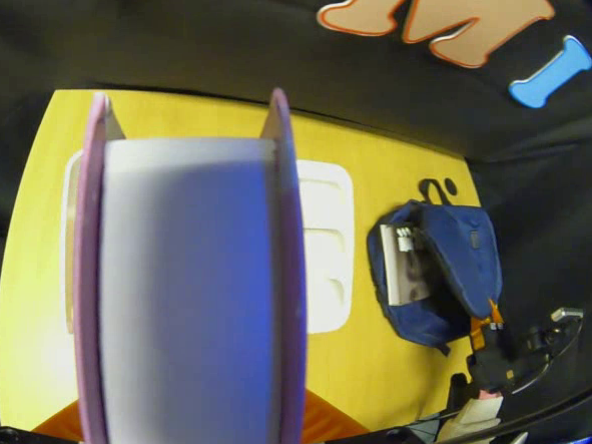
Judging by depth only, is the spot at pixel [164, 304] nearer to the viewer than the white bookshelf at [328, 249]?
yep
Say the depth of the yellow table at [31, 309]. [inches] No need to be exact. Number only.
13
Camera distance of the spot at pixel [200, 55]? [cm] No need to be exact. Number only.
41
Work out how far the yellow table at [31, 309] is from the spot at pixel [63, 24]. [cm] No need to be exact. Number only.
47
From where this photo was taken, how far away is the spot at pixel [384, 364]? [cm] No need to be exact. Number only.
56
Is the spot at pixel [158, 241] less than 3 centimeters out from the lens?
nope
